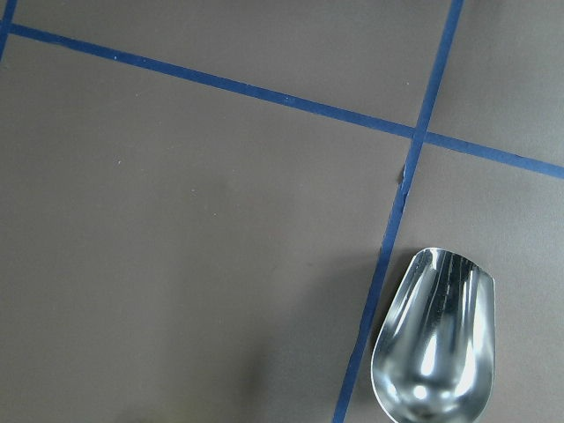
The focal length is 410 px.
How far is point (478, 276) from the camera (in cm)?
34.8
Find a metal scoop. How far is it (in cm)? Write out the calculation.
Position in the image: (434, 356)
Edge pixels: (379, 335), (493, 335)
Apparent size = 493 − 379 = 114 px
Actual size ≈ 9.8 cm
Distance from the camera = focal length × actual size ÷ apparent size = 410 × 9.8 ÷ 114 = 35.2 cm
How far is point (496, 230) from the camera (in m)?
0.36
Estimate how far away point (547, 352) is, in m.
0.36
